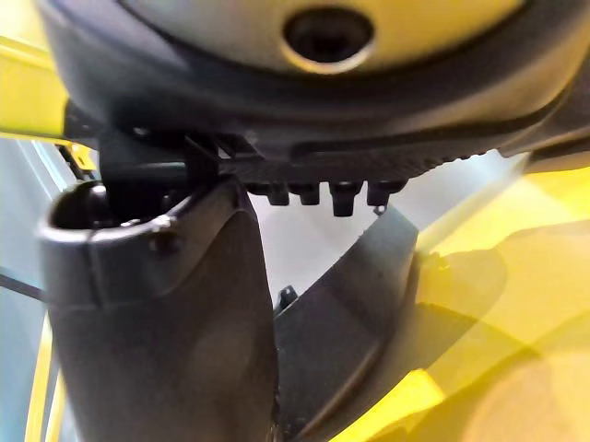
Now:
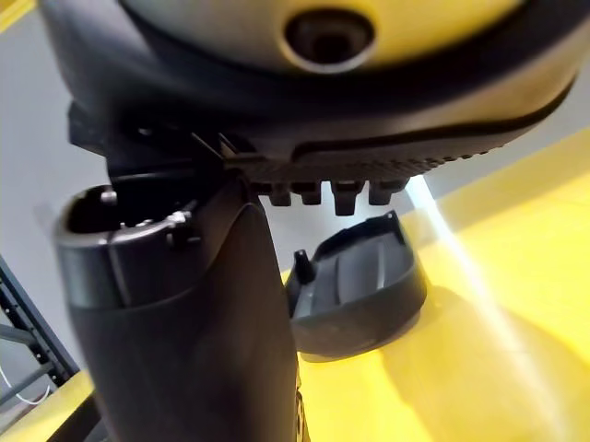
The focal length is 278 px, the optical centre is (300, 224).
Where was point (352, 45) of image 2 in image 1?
on the gripper
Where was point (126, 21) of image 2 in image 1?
moved
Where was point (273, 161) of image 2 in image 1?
on the gripper
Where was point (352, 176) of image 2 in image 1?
on the gripper
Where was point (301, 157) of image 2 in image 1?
on the gripper
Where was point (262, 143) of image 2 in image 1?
on the gripper
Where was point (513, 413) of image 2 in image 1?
out of view
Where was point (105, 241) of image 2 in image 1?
on the gripper
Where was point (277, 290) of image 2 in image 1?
on the gripper
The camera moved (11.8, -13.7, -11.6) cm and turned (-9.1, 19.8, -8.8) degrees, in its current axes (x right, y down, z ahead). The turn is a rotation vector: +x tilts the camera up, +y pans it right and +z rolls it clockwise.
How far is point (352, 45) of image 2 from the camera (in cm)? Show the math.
In image 1: it moves with the camera, so can't triangulate
Estimated depth ≈ 4.5 cm
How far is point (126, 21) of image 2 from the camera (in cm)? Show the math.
In image 1: it moved, so can't triangulate
Estimated depth ≈ 4.4 cm
